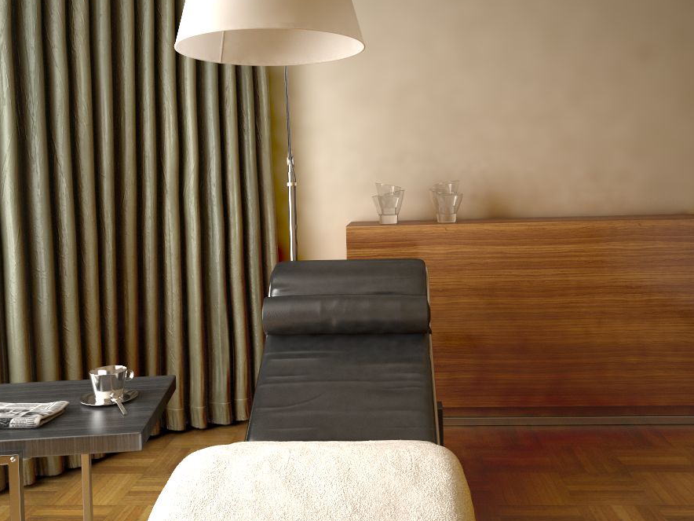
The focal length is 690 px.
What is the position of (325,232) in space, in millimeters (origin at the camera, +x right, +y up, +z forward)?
(-109, 141, 3522)

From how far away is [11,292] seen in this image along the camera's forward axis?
2552mm

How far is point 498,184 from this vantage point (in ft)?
11.3

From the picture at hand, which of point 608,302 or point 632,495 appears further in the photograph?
point 608,302

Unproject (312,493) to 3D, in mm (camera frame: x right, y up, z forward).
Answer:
(-65, -446, 1373)

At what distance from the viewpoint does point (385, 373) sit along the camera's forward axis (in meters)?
2.27

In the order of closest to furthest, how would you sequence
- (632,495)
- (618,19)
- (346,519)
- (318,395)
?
(346,519) < (318,395) < (632,495) < (618,19)

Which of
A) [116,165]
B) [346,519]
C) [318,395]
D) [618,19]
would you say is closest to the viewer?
[346,519]

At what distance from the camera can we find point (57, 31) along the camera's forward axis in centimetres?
259

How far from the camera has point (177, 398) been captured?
3.12m

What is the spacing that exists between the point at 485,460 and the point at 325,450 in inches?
55.0

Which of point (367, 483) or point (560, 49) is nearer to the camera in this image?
point (367, 483)

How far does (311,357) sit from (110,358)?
39.3 inches

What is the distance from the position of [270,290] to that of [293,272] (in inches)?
4.1

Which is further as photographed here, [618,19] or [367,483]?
[618,19]

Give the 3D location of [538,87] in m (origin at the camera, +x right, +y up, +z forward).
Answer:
(0.95, 0.86, 3.37)

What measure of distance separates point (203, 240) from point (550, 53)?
1.91 metres

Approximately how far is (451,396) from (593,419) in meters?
0.63

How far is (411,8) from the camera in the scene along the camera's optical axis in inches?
133

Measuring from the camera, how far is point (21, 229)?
256cm

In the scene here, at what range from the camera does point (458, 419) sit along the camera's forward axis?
3141 millimetres

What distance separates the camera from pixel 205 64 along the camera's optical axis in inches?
120

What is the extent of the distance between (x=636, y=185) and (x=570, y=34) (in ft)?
2.67
